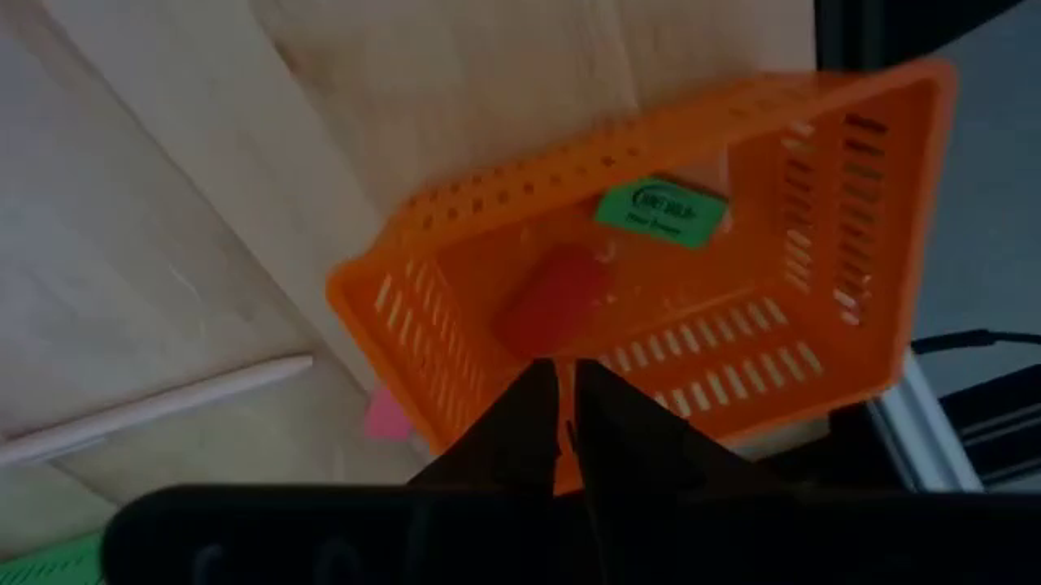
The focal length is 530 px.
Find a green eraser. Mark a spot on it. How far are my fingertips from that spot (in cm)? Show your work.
Where the fingertips would meet: at (573, 389), depth ~ 11.0 cm
Green eraser: at (653, 205), depth ~ 18.5 cm
Forward = object depth - fingertip depth = 18.5 - 11.0 = 7.5 cm
Right of the fingertips ~ 3.5 cm
Down from the fingertips ~ -5.1 cm
Straight-line distance = sqrt(forward**2 + right**2 + down**2) = sqrt(7.5**2 + 3.5**2 + (-5.1)**2) = 9.7 cm
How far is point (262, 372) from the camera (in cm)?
20.9
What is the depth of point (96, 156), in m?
0.15
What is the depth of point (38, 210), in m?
0.16
